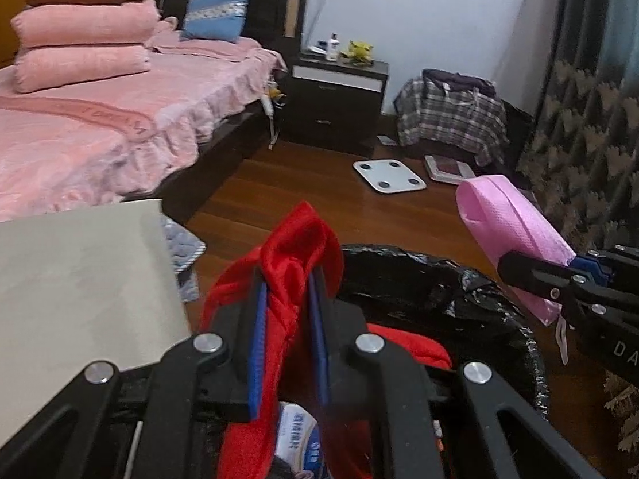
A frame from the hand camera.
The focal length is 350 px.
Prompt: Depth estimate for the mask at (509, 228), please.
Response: 147 mm

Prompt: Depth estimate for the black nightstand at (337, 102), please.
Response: 1743 mm

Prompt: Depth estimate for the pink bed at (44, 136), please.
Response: 761 mm

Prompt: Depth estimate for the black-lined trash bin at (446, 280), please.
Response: 363 mm

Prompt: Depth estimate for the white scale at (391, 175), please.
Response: 1674 mm

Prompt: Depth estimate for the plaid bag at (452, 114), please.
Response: 1684 mm

